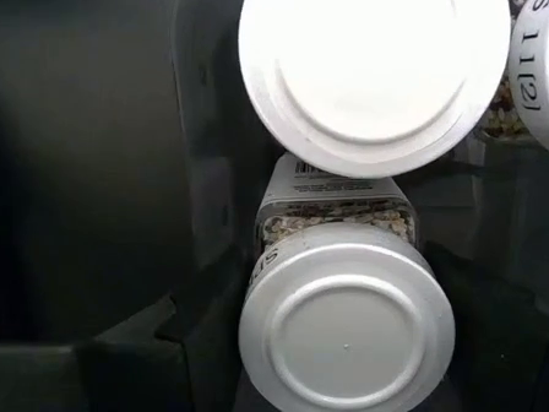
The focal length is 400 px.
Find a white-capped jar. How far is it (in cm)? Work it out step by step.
Location: (374, 45)
Opposite edges: (243, 74), (500, 74)
Size in the image = 500 − 243 = 257 px
Actual size ≈ 4.5 cm
Depth = focal length × actual size ÷ size in the image = 400 × 4.5 ÷ 257 = 7.0 cm
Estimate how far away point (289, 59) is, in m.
0.067
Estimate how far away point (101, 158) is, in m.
0.194
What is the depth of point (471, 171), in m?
0.189
